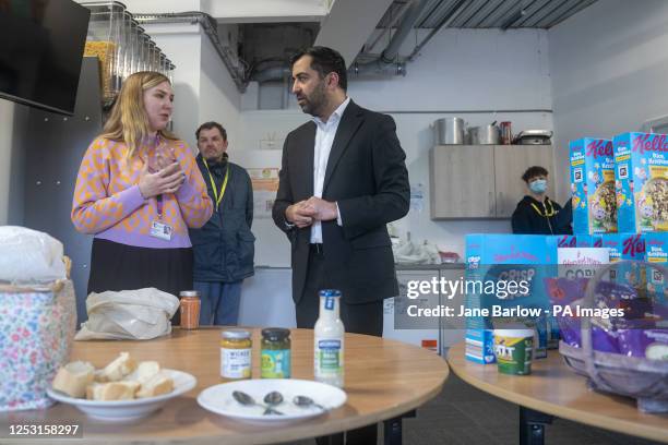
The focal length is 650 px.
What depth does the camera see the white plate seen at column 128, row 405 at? 1.07 m or so.
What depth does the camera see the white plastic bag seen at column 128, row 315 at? 1.69 m or so.
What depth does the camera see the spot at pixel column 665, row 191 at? 1.89 m or so.
